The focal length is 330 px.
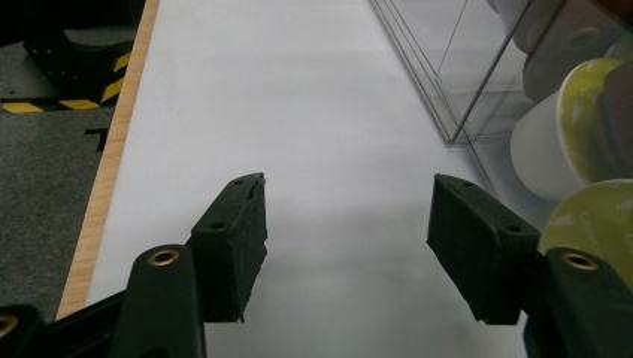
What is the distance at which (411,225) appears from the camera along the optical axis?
19.9cm

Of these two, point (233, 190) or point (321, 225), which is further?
point (321, 225)

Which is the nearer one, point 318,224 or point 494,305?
point 494,305

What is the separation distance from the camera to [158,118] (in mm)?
226

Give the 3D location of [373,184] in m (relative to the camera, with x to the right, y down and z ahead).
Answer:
(0.038, 0.003, 0.215)

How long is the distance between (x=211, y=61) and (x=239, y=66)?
0.024 metres

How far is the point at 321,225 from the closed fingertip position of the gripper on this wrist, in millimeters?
81

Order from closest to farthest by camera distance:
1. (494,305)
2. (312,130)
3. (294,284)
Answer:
(494,305) < (294,284) < (312,130)

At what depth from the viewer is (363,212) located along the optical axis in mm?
201

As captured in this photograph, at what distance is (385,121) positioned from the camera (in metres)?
0.251

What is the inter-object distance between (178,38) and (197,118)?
0.337 feet

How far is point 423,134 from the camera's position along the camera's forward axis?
0.246 metres

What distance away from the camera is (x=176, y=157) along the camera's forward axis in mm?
209

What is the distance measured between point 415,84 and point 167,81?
202 mm

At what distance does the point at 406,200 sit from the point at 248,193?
0.139 meters

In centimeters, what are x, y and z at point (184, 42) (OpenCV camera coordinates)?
(-11.5, -11.9, 28.0)

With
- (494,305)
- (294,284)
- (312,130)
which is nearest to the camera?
(494,305)

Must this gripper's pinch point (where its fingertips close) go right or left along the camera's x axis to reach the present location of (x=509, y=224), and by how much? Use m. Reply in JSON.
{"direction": "right", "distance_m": 0.037}

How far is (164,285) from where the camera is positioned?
0.200 ft

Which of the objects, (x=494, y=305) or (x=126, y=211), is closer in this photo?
(x=494, y=305)

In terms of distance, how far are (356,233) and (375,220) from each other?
1.6 centimetres

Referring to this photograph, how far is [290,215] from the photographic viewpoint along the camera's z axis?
0.194 metres

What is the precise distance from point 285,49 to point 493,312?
0.883 ft

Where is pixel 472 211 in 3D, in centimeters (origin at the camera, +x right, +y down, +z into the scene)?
(4.1, 0.8, 8.6)

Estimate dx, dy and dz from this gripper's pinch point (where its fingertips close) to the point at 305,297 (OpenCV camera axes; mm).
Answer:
(-15, 53, 52)

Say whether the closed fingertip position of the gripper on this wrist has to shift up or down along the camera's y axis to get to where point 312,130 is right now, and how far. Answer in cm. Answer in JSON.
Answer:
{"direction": "up", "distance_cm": 4.3}

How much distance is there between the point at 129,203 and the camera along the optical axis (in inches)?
7.38
